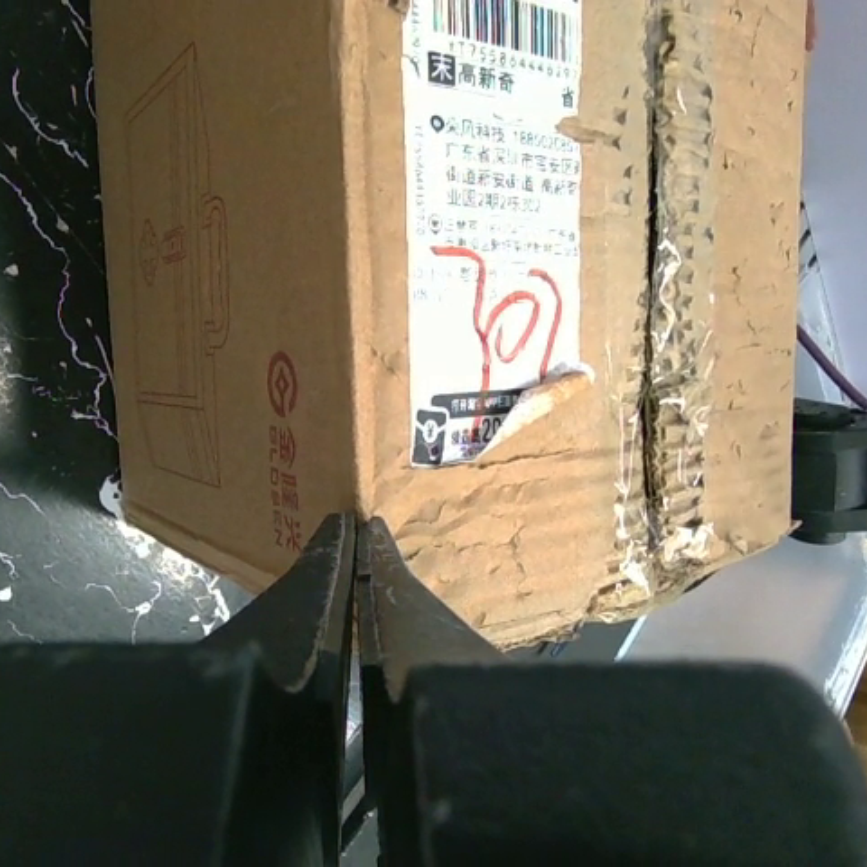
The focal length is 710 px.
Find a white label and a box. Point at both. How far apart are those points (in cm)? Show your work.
White label: pixel (490, 64), depth ~ 15.2 cm
Box: pixel (385, 235), depth ~ 14.3 cm
Difference across the image ~ 4.7 cm
Depth difference = 15.2 - 14.3 = 0.9 cm
Straight-line distance = sqrt(difference across the image**2 + depth difference**2) = sqrt(4.7**2 + 0.9**2) = 4.8 cm
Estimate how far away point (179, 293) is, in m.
0.216
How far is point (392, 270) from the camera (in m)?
0.145
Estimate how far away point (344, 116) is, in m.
0.134
